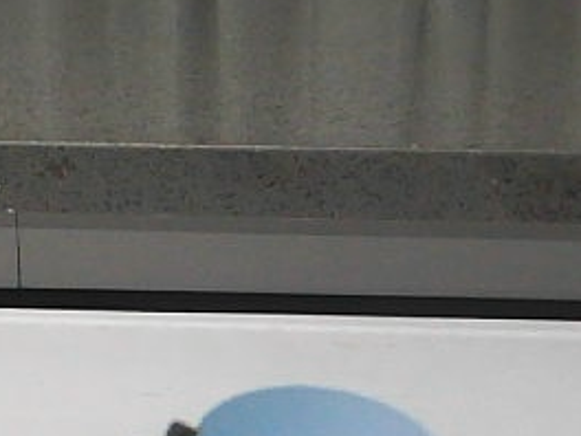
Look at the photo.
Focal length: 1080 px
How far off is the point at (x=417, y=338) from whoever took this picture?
57.4 centimetres
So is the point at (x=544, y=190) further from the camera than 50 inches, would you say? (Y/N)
N
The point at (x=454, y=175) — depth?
56.6 centimetres
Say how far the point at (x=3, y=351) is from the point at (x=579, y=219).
30.3 centimetres
